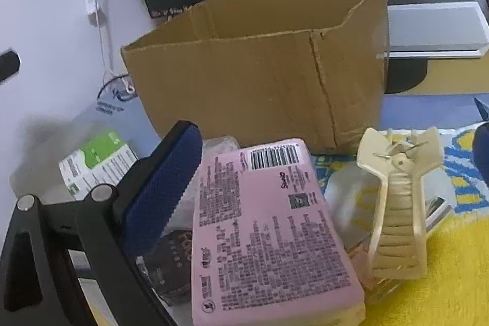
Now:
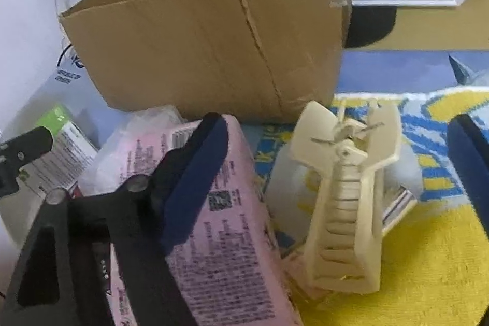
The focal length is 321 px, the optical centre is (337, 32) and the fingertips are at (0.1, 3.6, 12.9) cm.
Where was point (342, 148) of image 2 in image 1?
[398, 159]
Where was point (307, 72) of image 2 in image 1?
[359, 108]
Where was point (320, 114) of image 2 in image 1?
[377, 137]
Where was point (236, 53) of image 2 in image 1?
[302, 90]
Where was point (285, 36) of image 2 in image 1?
[343, 78]
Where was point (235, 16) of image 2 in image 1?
[306, 59]
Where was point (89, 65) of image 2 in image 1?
[146, 96]
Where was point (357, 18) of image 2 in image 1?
[394, 69]
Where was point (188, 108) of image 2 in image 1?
[245, 139]
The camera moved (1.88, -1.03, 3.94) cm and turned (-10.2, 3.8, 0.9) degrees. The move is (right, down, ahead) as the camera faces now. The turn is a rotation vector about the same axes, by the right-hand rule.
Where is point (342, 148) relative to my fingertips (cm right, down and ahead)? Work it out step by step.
Same point in image 1: (398, 159)
Lens distortion: too large to triangulate
Depth ≈ 12.0 cm
Right of the camera ≈ 0.2 cm
Down from the camera ≈ 4.6 cm
Offset = (right, down, depth) - fingertips = (0.2, 4.6, 12.0) - (0.1, 3.6, 12.9) = (0.1, 1.0, -0.9) cm
Between the fingers? yes
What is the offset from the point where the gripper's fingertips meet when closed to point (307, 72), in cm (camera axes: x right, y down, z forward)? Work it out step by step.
Same point in image 1: (359, 108)
Lens distortion: small
Without the rotation = (359, 108) rotated by (10.2, -3.8, -0.9) degrees = (338, 49)
Shift in x = 338 - 307 = 31 px
Pixels from centre = 338 - 337 = 1 px
Depth = (focal length * move right - pixels from centre * move ahead) / shift = (321 * 1.88 - 1 * 3.94) / 31 = (603.48 - 3.94) / 31 = 599.54 / 31 = 19.3 cm
Right of the camera = (x - centre x) * depth / focal length = (307 - 337) * 19.3 / 321 = -1.8 cm
Down from the camera = (y - centre y) * depth / focal length = (72 - 32) * 19.3 / 321 = 2.4 cm
Offset = (right, down, depth) - fingertips = (-1.8, 2.4, 19.3) - (0.1, 3.6, 12.9) = (-1.9, -1.2, 6.4) cm
Between the fingers? no
